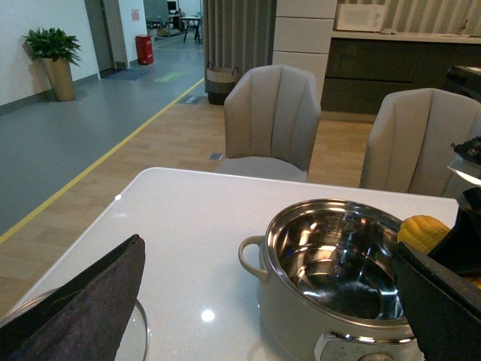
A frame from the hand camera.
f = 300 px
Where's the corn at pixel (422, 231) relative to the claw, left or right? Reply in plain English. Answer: Right!
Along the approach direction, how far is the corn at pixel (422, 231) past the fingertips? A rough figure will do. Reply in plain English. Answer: 17 cm along the approach axis.
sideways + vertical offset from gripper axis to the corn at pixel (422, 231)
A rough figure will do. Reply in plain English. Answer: It's 18 cm right and 13 cm down in the gripper's frame.
